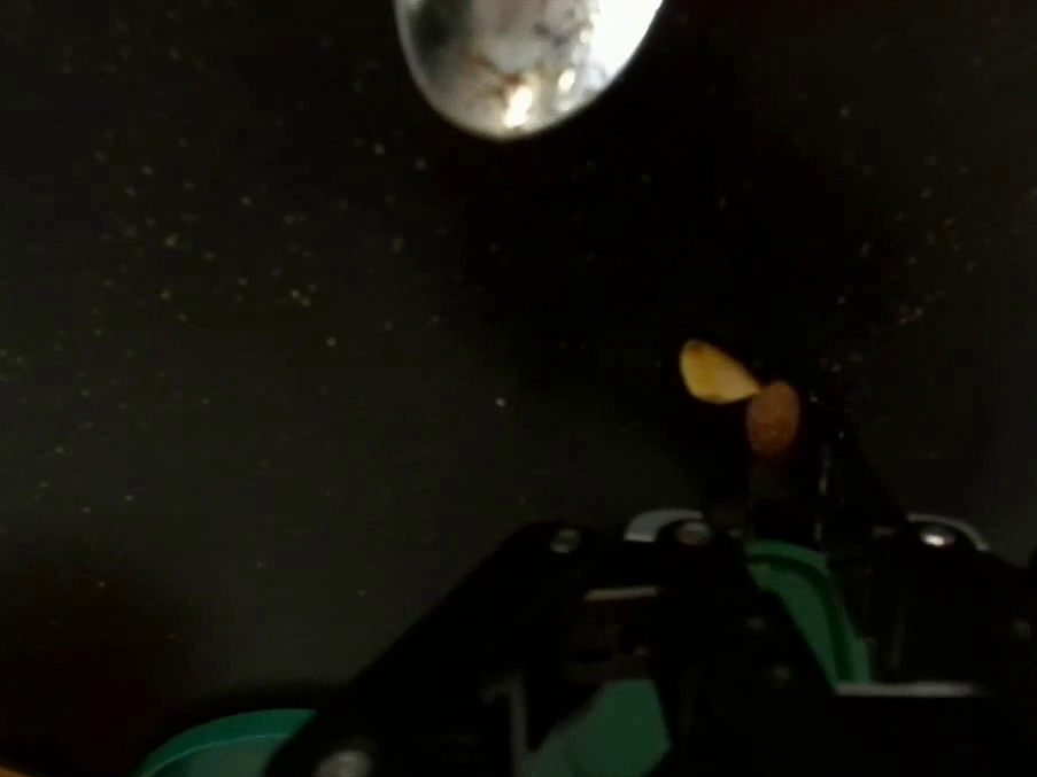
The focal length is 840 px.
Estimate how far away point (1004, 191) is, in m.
0.140
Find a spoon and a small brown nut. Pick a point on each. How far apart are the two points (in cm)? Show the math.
Spoon: at (513, 61), depth ~ 10.2 cm
Small brown nut: at (774, 411), depth ~ 15.6 cm
Gap across the image ~ 5.9 cm
Depth gap = 15.6 - 10.2 = 5.4 cm
Distance = sqrt(gap across the image**2 + depth gap**2) = sqrt(5.9**2 + 5.4**2) = 8.0 cm
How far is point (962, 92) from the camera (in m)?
0.131
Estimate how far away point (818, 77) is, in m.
0.128
